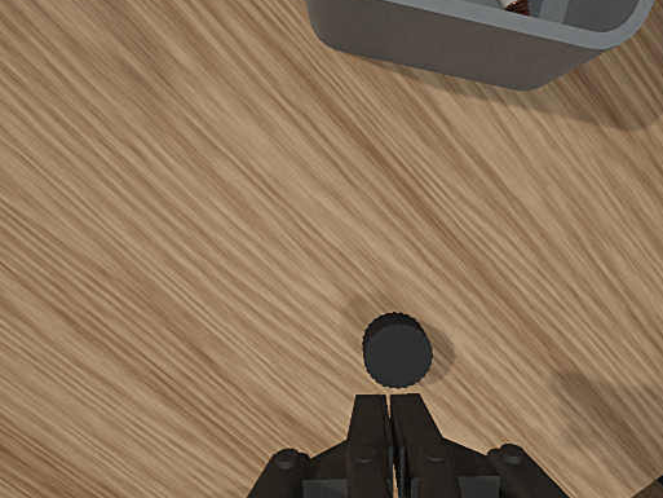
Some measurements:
**Question:** what depth is the cap located at [396, 351] at
a: 24.8 centimeters
b: 14.6 centimeters
c: 8.6 centimeters
**Answer:** a: 24.8 centimeters

**Question:** Does the cap located at [396, 351] lie on the left-hand or right-hand side of the gripper?
a: left
b: right
**Answer:** b: right

**Question:** From the tips of the fingers, how far is it to point [618, 395]?
a: 24.8 centimeters
b: 44.7 centimeters
**Answer:** a: 24.8 centimeters

